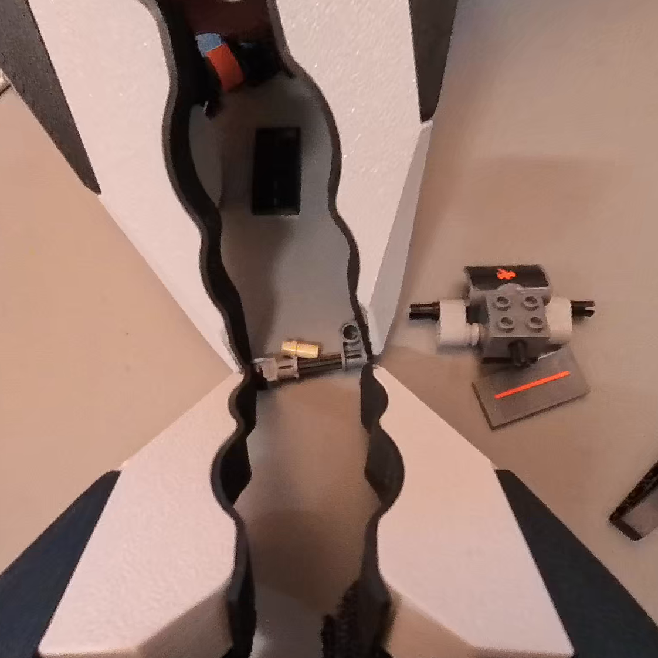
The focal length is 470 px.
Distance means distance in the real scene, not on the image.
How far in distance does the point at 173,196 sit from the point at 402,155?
0.177ft

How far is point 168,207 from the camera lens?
121 mm

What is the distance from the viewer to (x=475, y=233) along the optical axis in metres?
0.172

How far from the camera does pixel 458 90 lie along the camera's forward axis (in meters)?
0.191

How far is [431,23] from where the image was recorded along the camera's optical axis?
10.7 centimetres

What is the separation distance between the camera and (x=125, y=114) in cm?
11.3

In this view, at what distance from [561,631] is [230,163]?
0.173 metres

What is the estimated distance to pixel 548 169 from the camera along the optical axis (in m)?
0.179

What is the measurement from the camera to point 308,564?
0.445 feet

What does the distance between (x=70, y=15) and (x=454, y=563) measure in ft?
0.411

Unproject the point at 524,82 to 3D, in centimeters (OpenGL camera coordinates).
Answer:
(6.8, 8.2, -19.0)

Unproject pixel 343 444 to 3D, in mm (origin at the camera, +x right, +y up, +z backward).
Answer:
(5, -39, -149)

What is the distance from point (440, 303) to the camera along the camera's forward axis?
156 millimetres

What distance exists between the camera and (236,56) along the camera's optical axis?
188 millimetres

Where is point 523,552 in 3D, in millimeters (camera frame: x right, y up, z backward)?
(31, -36, -71)
